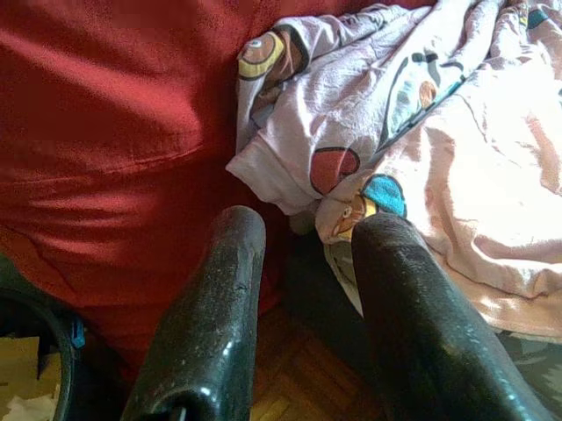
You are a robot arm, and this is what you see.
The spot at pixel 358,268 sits 100 millimeters from the camera.
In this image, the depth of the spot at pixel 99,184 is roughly 339 millimeters.
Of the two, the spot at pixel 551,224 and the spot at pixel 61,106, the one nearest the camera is the spot at pixel 61,106.
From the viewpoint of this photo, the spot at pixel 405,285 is 67 millimeters away.
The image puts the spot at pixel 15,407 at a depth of 490 millimeters.
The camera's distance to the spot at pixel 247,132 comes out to 400 millimeters.
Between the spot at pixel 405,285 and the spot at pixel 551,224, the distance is 366 millimeters.
